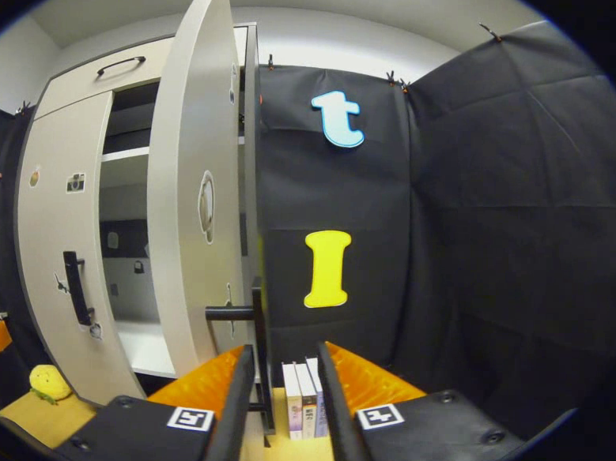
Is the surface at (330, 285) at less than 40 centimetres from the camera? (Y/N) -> N.
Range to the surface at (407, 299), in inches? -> 35.5 inches.
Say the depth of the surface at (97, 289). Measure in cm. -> 22.6 centimetres.
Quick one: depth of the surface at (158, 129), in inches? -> 4.0 inches.
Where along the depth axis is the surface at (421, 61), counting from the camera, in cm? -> 92.6 centimetres.
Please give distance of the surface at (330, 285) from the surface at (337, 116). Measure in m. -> 0.682 metres.
